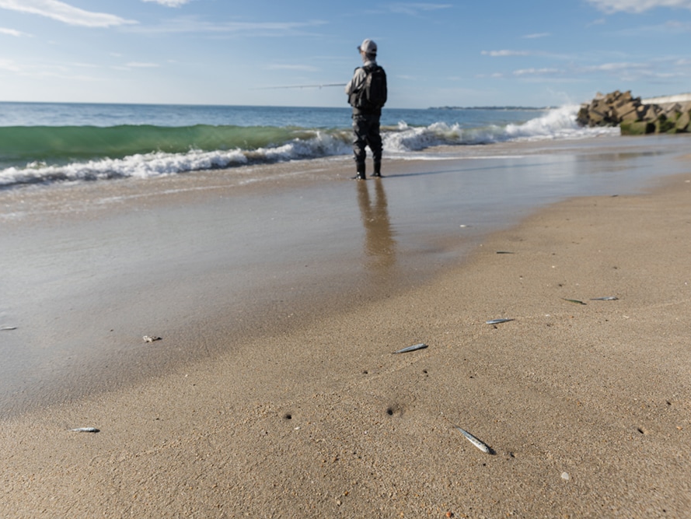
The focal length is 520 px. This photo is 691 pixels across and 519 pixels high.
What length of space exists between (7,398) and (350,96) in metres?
7.27

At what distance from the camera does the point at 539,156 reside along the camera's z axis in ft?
38.1

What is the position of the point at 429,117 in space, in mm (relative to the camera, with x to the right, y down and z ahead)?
(10242, -17311, 62849)

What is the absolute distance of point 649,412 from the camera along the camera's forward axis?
5.28 ft

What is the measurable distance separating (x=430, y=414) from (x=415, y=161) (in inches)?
410

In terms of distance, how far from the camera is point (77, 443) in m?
1.63

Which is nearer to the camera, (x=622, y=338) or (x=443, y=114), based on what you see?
(x=622, y=338)

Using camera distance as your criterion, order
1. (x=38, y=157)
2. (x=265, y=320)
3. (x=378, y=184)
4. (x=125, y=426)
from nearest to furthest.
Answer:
(x=125, y=426)
(x=265, y=320)
(x=378, y=184)
(x=38, y=157)

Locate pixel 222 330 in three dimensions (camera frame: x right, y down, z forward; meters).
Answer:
(-0.58, 0.33, 2.46)

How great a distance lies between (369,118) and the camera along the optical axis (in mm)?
8524

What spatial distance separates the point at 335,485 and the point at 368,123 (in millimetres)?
7704

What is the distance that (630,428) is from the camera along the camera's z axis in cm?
154

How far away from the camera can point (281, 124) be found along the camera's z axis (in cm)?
3180

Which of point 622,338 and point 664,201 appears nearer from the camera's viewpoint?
point 622,338

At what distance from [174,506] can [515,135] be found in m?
25.0

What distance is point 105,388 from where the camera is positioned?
198cm

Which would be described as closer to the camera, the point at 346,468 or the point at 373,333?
the point at 346,468

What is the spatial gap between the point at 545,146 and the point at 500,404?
15143 mm

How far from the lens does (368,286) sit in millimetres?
3006

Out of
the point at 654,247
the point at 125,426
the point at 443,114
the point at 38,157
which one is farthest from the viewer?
the point at 443,114

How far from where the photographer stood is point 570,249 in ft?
11.6

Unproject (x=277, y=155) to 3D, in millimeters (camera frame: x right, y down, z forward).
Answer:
(-1651, -2554, 12743)

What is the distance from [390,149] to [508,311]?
1386cm
